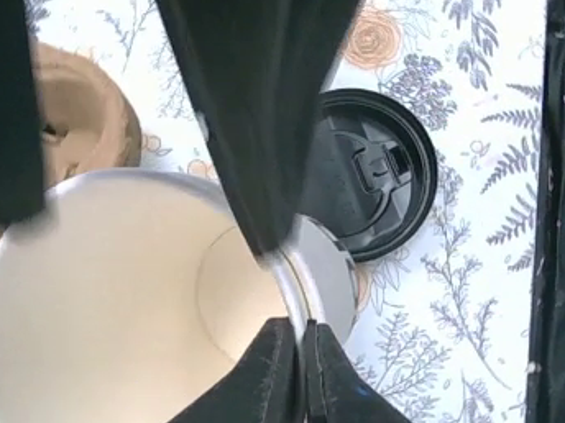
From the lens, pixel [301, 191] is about 0.115 m away.
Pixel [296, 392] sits 0.098 m from the camera.
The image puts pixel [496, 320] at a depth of 0.355 m.
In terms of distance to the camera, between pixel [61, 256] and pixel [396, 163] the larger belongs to pixel [396, 163].
